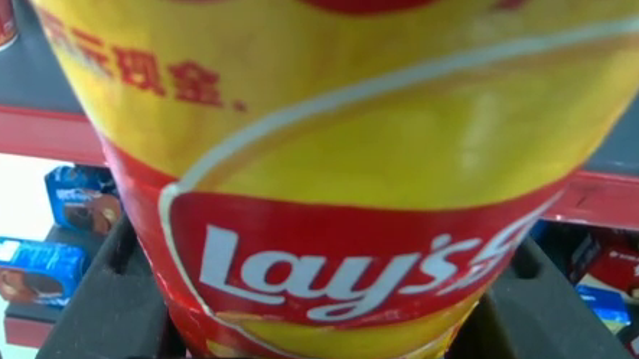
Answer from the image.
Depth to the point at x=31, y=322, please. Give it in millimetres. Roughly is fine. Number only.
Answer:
634
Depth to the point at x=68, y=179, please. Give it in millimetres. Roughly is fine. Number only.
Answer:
649
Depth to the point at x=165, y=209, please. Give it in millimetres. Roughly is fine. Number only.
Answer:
52
